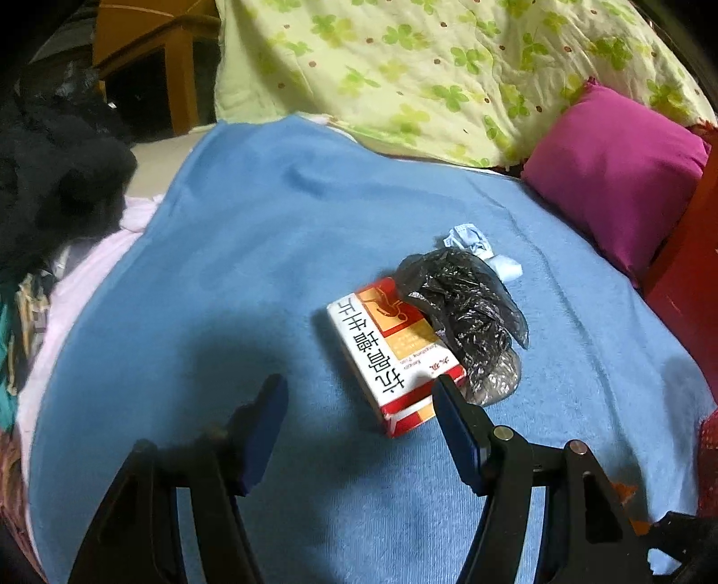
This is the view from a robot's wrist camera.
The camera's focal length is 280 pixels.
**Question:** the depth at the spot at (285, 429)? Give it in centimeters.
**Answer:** 15.0 cm

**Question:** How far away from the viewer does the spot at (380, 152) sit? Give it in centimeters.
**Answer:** 49.9 cm

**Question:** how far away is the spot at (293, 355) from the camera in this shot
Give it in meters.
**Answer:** 0.185 m

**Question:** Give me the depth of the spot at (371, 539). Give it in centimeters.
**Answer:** 10.7 cm

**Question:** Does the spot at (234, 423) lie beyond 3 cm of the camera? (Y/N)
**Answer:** Y

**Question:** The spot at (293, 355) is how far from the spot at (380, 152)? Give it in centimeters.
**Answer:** 48.0 cm

